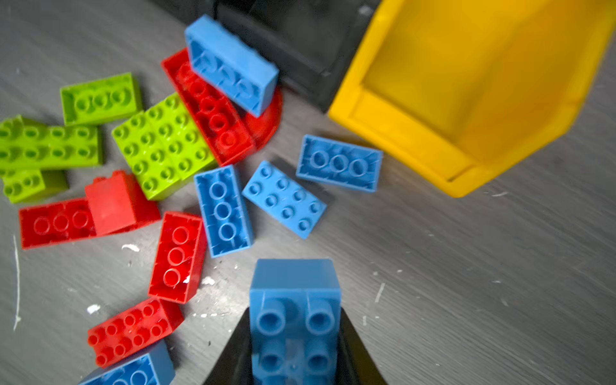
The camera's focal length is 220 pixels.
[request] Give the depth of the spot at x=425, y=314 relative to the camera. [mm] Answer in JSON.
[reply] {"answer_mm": 189}
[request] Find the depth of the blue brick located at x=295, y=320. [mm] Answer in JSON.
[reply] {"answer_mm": 71}
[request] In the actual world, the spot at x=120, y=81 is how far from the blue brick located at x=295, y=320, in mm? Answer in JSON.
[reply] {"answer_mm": 236}
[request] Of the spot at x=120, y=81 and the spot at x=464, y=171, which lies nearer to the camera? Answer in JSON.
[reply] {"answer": "spot at x=464, y=171"}
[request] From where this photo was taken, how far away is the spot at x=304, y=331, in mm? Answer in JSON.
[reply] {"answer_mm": 72}
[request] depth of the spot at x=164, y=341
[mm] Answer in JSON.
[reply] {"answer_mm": 191}
